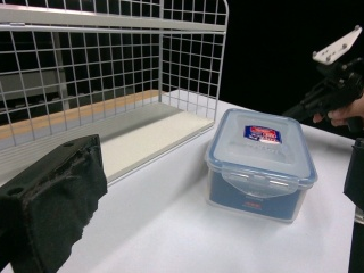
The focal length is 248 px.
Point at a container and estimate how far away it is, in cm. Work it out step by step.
Position in the image: (259, 162)
Edge pixels: (207, 151), (316, 177)
Span in the image = √((316 − 207)² + (177 − 151)²) = 112 px
True span ≈ 12.5 cm
Distance = focal length × true span ÷ span in the image = 248 × 12.5 ÷ 112 = 27.7 cm
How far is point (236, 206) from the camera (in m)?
0.300
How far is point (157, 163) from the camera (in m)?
0.381
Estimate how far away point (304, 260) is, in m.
0.248
